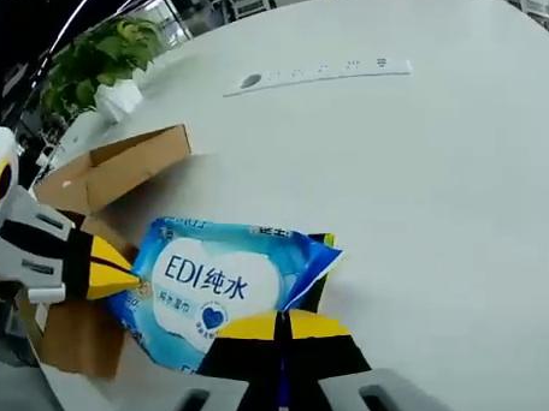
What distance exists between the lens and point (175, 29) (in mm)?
4394

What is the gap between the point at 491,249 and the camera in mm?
129

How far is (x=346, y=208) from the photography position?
19.6cm

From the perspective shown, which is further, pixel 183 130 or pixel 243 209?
pixel 183 130

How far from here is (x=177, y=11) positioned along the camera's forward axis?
424.8 centimetres

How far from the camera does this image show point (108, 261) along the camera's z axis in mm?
166

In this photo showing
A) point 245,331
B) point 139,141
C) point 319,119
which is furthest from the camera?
point 139,141

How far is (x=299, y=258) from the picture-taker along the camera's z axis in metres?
0.140

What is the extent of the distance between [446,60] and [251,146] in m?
0.298

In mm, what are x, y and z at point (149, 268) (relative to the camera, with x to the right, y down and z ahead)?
(-102, 52, 186)

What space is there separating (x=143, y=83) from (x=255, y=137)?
29.39 inches

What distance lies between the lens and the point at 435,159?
186 millimetres

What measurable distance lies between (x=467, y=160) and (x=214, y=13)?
5.133m

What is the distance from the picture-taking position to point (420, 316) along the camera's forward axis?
0.429 ft

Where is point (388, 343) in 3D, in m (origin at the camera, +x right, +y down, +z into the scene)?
(0.071, 0.087, 0.131)

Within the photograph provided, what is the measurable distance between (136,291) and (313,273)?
0.483ft

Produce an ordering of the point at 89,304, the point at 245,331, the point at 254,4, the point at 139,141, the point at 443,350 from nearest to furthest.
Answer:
the point at 245,331 < the point at 443,350 < the point at 89,304 < the point at 139,141 < the point at 254,4

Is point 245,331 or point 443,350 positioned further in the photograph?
point 443,350

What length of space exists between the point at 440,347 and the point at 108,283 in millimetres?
230

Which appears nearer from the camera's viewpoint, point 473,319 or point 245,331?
point 245,331

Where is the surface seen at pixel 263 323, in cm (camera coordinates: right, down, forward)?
(-0.5, 4.9, 9.6)

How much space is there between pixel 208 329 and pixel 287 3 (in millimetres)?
3132

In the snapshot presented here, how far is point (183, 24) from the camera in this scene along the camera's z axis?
4.281 meters
